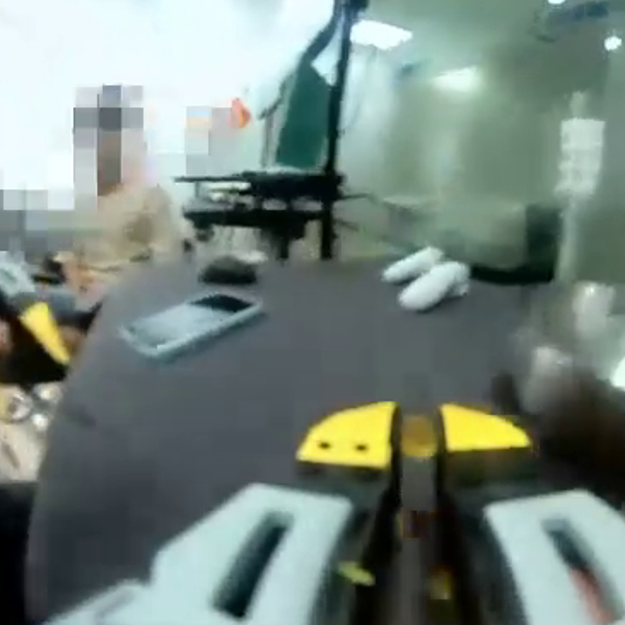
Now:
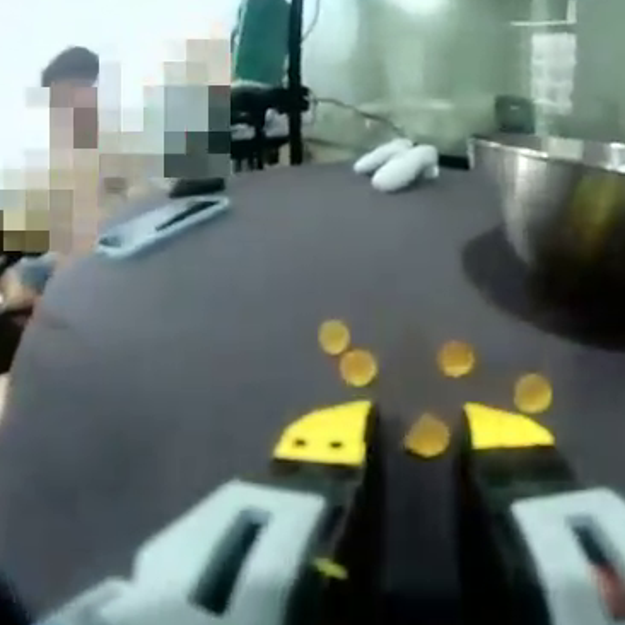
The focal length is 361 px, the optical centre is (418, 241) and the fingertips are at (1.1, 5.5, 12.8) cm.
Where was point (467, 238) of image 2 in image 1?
[493, 372]
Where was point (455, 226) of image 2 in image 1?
[482, 354]
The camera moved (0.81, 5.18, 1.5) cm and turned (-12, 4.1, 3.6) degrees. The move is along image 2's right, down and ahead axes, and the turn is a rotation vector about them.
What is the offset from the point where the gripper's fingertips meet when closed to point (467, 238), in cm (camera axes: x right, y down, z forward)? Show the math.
Same point in image 1: (493, 372)
Lens distortion: too large to triangulate
Depth by eye ≈ 31.0 cm
Right of the camera = (x - centre x) × depth / focal length = (467 - 418) × 31.0 / 361 = 4.2 cm
Down from the camera = (y - centre y) × depth / focal length = (238 - 241) × 31.0 / 361 = -0.3 cm
Offset = (right, down, depth) - fingertips = (4.2, -0.3, 31.0) - (1.1, 5.5, 12.8) = (3.1, -5.8, 18.2) cm
Would closing now pinch that exact spot? no
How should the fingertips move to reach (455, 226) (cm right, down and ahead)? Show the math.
Same point in image 1: (482, 354)
Lens distortion: too large to triangulate
Depth by eye ≈ 34.0 cm
Right of the camera = (x - centre x) × depth / focal length = (455 - 418) × 34.0 / 361 = 3.5 cm
Down from the camera = (y - centre y) × depth / focal length = (226 - 241) × 34.0 / 361 = -1.4 cm
Offset = (right, down, depth) - fingertips = (3.5, -1.4, 34.0) - (1.1, 5.5, 12.8) = (2.4, -6.9, 21.2) cm
Would closing now pinch that exact spot? no
